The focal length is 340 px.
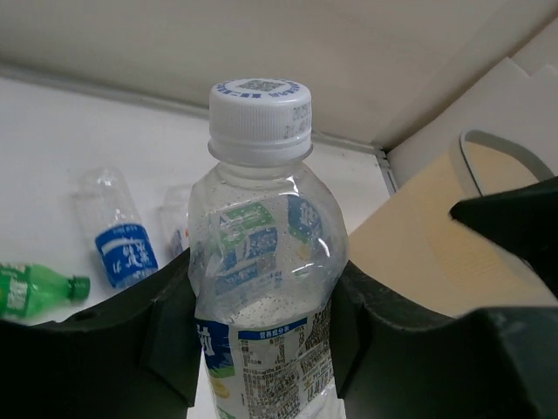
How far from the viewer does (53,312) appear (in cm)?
41.0

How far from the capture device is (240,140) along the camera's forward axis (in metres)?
0.09

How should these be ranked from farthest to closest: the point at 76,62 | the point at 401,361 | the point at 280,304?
the point at 76,62 → the point at 280,304 → the point at 401,361

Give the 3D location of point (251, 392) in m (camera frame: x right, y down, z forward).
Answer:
(-0.010, 0.060, 0.115)

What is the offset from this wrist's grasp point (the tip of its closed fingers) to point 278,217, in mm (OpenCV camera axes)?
(5, -15, -47)

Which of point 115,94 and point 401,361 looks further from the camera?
point 115,94

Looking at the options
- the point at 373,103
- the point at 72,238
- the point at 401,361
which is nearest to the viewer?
the point at 401,361

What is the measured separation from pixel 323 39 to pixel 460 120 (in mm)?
398

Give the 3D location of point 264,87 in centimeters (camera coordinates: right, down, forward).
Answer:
(-0.5, -3.8, 10.2)

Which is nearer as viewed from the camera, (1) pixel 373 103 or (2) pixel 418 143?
(1) pixel 373 103

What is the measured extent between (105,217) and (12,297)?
0.16 meters

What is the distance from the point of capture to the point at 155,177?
1.850 feet

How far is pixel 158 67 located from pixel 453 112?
669mm

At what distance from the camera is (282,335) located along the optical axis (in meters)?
0.10

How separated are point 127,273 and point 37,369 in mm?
404

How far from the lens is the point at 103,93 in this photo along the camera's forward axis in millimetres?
600

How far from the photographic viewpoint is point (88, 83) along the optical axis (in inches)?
23.78

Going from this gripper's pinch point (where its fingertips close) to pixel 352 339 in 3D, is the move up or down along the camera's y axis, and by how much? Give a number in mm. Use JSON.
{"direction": "down", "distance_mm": 18}

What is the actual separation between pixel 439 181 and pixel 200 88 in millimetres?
478

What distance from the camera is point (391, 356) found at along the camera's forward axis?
0.06 m

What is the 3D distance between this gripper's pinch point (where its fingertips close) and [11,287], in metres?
0.35

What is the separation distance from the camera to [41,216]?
17.92 inches

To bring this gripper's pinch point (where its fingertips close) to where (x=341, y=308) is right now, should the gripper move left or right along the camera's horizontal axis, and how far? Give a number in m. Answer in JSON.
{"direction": "right", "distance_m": 0.025}

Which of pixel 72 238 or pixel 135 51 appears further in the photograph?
pixel 135 51

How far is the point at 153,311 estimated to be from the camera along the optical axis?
8.5cm

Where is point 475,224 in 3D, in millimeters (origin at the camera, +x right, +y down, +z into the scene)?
(130, 7, 227)

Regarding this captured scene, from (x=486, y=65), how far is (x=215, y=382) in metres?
0.89
